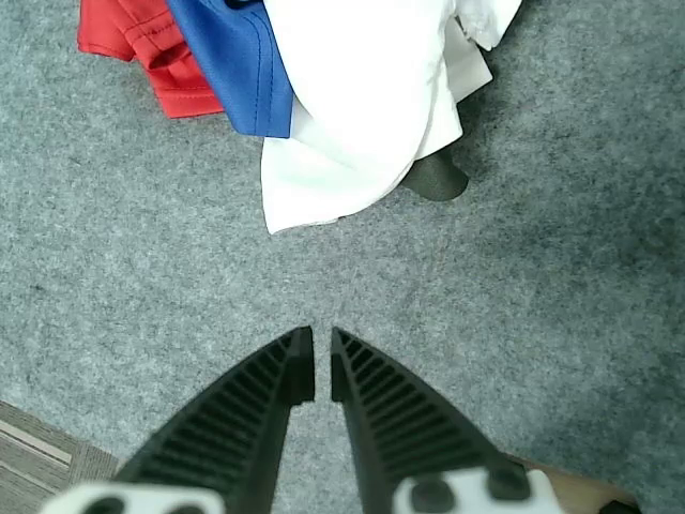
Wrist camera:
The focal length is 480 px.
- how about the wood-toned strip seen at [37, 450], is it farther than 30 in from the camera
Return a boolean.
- True
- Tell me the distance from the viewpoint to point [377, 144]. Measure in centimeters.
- About 18.1 cm
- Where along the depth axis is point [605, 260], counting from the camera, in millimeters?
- About 222 mm
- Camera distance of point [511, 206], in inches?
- About 9.1 in
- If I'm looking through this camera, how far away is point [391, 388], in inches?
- About 4.1 in
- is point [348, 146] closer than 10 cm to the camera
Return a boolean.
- False
